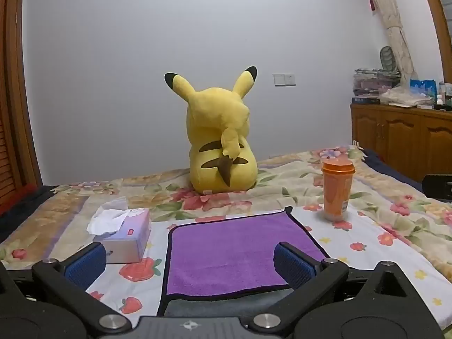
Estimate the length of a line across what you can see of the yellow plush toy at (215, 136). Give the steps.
Real span ≈ 35.3 cm
Opposite edges: (212, 87), (220, 192)
Span in pixels = √((220 − 212)² + (192 − 87)²) = 105 px
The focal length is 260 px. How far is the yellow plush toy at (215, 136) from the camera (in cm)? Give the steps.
Distance from the camera = focal length × real span ÷ span in pixels = 260 × 35.3 ÷ 105 = 87.4 cm
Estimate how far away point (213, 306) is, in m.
0.332
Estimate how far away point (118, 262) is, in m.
0.486
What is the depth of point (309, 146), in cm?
190.4
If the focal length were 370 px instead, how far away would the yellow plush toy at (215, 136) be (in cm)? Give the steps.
Distance from the camera = focal length × real span ÷ span in pixels = 370 × 35.3 ÷ 105 = 124.4 cm
